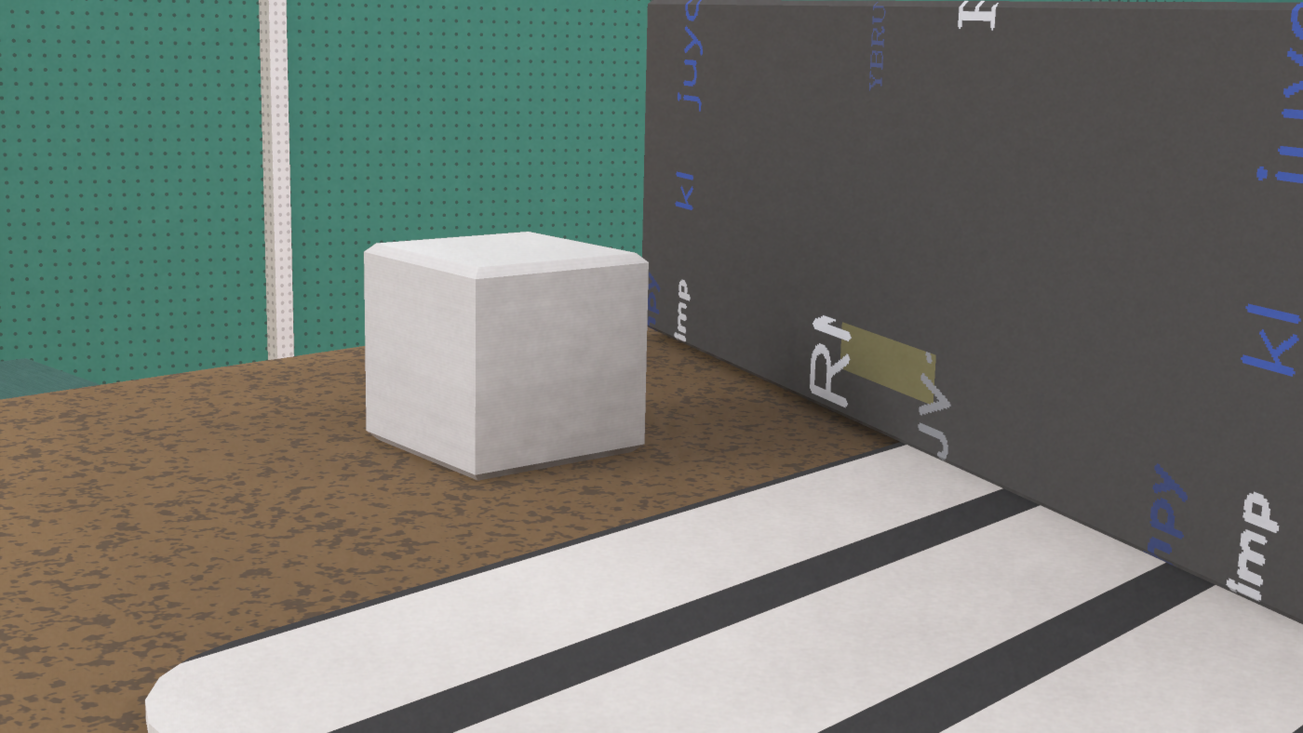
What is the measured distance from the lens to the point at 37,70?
2830mm

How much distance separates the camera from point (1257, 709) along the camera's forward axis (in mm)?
148

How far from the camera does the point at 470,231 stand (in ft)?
10.369

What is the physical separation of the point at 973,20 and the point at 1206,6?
43 millimetres

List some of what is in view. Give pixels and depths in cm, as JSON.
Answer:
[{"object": "block", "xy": [505, 351], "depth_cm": 21.7}]

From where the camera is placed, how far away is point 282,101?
296.8cm

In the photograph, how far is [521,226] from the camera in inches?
125.78

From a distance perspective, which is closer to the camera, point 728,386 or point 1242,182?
point 1242,182

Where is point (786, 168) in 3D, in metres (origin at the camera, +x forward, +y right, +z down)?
(0.263, 0.021, -0.031)

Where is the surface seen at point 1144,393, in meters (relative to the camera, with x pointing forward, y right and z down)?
(0.188, 0.056, 0.003)

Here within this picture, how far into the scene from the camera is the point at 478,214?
3.160m

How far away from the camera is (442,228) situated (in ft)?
10.301

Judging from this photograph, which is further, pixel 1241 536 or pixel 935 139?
pixel 935 139

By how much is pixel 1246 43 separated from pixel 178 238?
2.949 meters

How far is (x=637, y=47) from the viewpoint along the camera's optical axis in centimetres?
320.6

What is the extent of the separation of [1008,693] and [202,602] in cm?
8.2

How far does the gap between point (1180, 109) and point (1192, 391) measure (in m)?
0.030

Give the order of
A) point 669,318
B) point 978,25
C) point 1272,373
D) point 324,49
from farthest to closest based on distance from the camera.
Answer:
point 324,49 > point 669,318 > point 978,25 > point 1272,373
